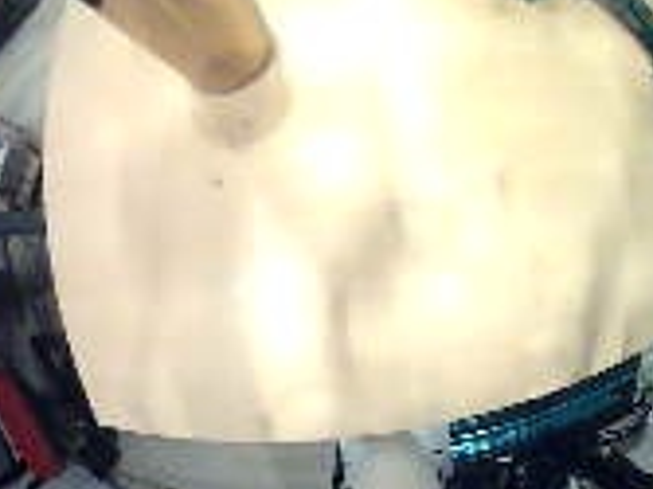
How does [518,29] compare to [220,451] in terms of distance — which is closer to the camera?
[518,29]

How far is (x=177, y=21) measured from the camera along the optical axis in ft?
0.494

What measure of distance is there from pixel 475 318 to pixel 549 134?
0.205 meters

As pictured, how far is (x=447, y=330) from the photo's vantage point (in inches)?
10.56

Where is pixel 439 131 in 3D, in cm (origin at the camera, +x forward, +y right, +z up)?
(25.5, 10.8, 10.8)

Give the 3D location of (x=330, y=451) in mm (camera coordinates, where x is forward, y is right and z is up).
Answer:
(923, 11, -747)

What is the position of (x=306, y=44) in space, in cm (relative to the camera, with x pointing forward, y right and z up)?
(26.2, -2.1, 20.5)

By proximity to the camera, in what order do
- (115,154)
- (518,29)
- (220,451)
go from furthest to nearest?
(220,451) → (115,154) → (518,29)

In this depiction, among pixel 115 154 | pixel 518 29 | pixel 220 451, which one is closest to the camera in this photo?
pixel 518 29

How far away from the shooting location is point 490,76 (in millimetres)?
245

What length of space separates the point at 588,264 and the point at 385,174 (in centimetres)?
24.4

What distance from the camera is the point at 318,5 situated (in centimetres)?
25.7

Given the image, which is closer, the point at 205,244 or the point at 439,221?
the point at 439,221

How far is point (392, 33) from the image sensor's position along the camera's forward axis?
0.827 feet

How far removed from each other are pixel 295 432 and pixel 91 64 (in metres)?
0.542

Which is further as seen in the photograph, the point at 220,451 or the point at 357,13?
the point at 220,451

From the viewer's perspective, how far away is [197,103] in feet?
0.915

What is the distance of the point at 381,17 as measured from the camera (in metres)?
0.252

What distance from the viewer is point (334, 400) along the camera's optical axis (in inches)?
11.28

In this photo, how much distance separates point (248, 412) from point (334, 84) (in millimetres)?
362

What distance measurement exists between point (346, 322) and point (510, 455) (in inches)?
13.55

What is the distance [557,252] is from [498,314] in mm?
90

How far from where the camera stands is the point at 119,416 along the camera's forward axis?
324 millimetres
